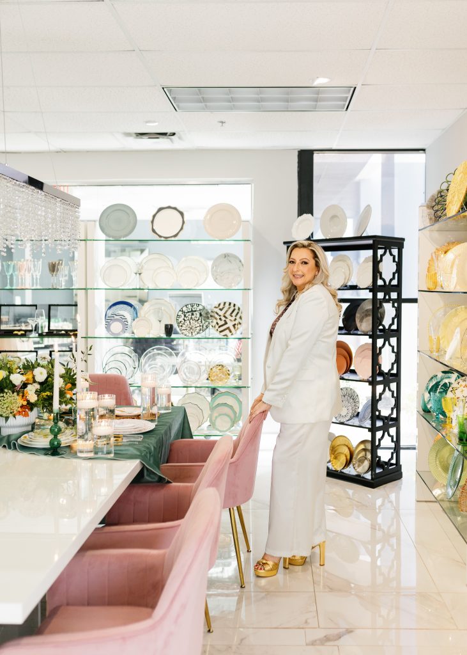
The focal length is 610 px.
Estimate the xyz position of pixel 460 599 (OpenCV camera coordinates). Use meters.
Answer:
(1.04, 1.24, 2.77)

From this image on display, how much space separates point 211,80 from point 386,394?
9.70 ft

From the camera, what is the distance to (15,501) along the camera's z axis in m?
1.89

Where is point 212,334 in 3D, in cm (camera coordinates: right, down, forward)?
(-18, 6, 505)

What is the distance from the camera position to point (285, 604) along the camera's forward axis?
8.98 feet

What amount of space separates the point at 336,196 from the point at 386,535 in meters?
3.25

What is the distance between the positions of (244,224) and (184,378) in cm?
137

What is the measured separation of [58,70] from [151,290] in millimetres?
2046

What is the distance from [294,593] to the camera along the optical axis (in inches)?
112

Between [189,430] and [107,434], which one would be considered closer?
[107,434]

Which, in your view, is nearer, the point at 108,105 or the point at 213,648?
the point at 213,648

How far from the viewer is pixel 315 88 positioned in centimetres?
397

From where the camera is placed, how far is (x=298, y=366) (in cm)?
291

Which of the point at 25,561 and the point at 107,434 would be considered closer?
the point at 25,561

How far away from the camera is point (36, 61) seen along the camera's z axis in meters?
3.48

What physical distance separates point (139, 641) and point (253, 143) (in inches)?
184

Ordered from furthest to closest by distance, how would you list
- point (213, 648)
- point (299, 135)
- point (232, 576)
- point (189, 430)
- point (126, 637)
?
point (299, 135)
point (189, 430)
point (232, 576)
point (213, 648)
point (126, 637)

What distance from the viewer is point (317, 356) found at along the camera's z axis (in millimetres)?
2996

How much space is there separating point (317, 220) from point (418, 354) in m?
2.11

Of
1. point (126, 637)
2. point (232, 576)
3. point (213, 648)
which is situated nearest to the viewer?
point (126, 637)

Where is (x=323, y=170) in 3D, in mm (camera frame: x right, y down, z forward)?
(841, -1464, 5656)

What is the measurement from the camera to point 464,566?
10.2 feet

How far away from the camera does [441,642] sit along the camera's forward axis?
2424 millimetres
